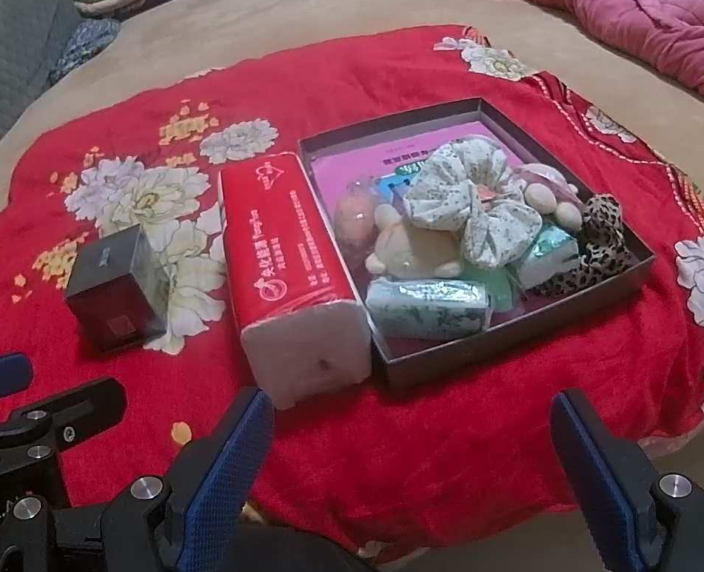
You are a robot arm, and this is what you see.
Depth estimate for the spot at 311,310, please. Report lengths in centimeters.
25.6 cm
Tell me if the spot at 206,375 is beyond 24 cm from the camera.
Yes
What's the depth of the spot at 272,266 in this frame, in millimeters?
279 mm
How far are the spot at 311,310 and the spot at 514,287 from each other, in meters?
0.151 m
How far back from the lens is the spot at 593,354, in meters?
0.292 m
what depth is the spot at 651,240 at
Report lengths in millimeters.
336 mm
